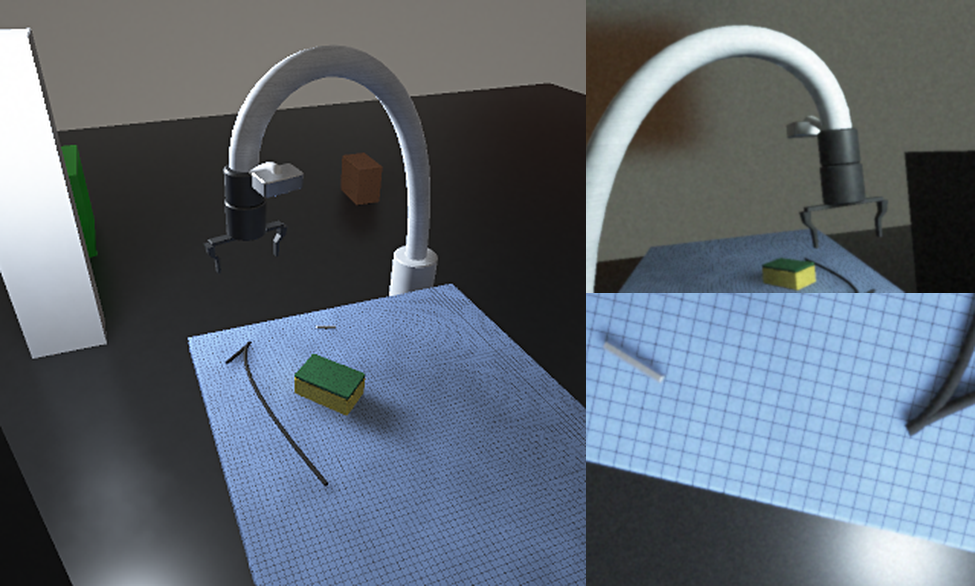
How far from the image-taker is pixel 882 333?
0.27m

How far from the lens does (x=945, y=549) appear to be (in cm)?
115.9

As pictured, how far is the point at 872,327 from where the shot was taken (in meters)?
0.27

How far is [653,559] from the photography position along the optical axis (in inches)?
47.30

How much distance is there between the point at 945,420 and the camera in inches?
10.87

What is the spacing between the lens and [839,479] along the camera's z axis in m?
0.28

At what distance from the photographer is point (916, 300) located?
0.886 feet
